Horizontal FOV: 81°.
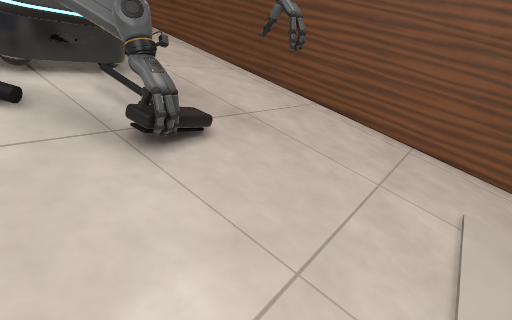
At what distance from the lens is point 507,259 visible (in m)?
0.678

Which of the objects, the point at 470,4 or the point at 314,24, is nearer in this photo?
the point at 470,4

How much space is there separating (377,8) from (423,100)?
443mm

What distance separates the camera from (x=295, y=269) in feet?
1.530

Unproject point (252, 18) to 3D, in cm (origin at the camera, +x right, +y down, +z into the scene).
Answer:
(-1.9, -77.8, 165.8)

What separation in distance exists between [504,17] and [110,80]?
4.509 ft

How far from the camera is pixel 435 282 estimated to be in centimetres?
54.3

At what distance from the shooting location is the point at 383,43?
1314mm

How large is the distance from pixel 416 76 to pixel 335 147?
56.0 cm

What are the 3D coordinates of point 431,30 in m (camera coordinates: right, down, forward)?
(0.702, -0.518, 1.206)

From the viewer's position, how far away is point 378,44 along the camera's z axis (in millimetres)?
1326

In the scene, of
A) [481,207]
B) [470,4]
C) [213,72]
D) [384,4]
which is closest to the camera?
[481,207]

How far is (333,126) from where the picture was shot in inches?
49.66

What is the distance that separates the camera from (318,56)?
149.0cm

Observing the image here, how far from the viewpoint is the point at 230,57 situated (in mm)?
1796

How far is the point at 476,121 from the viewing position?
1.183m

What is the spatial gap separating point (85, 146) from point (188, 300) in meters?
0.388

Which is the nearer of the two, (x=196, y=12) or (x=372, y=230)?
(x=372, y=230)

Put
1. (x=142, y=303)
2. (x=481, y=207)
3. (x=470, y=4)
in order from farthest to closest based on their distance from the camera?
1. (x=470, y=4)
2. (x=481, y=207)
3. (x=142, y=303)

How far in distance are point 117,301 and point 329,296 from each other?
0.931 ft

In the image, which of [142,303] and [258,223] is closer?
[142,303]

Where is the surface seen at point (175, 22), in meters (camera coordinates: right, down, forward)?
(-0.532, -0.909, 1.993)

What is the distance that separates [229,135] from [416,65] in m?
0.912
